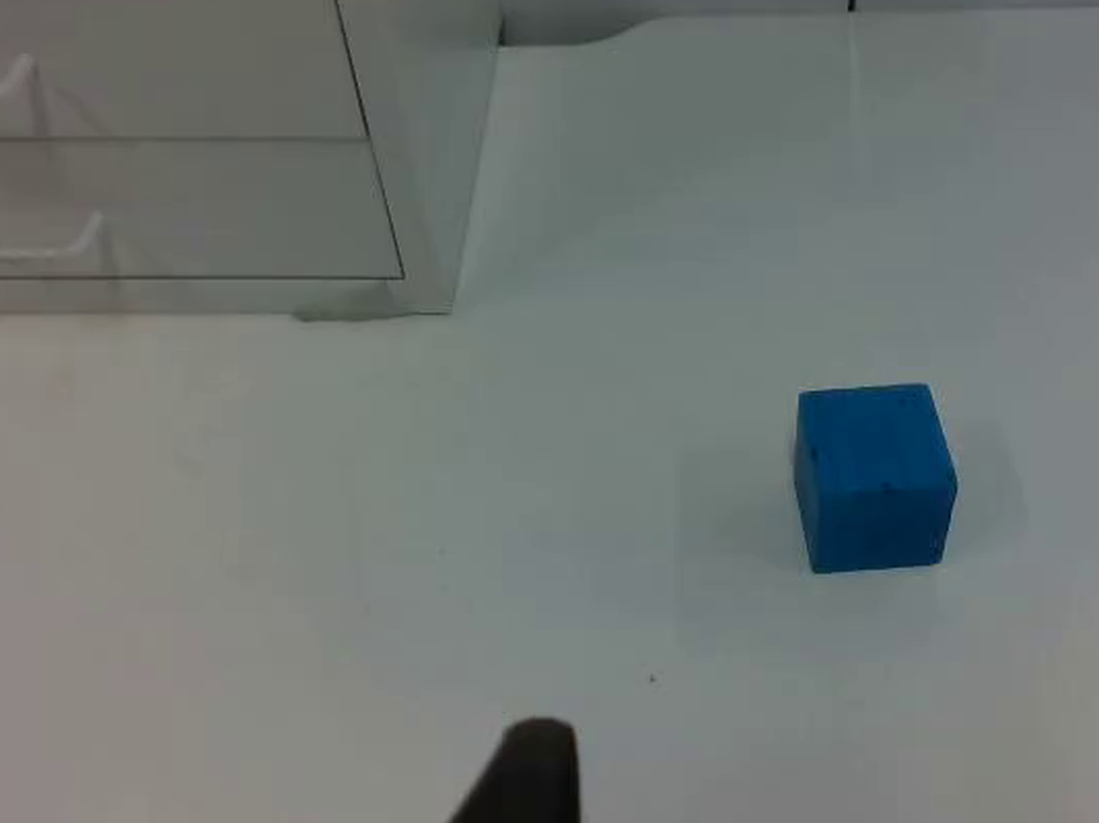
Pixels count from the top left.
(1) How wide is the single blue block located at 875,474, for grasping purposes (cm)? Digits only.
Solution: 6.1
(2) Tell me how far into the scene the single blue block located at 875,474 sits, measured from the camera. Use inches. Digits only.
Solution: 17.2
